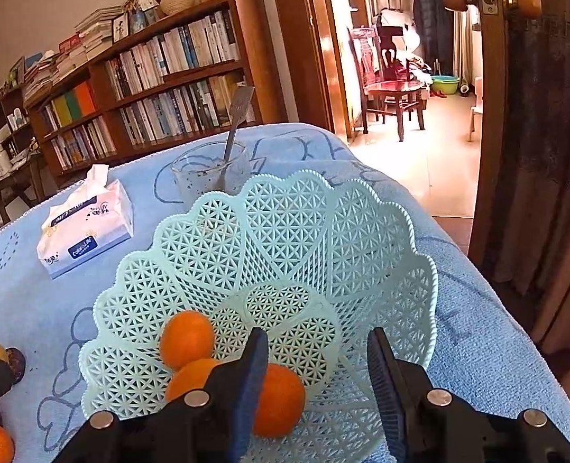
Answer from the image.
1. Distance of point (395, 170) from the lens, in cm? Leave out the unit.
204.4
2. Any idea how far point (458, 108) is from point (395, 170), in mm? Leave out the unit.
1716
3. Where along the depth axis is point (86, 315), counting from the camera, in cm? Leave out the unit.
26.0
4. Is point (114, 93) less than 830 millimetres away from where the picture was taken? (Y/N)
N
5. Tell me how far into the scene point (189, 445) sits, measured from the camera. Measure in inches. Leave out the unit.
2.3
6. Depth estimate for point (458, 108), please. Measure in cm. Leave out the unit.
295.4
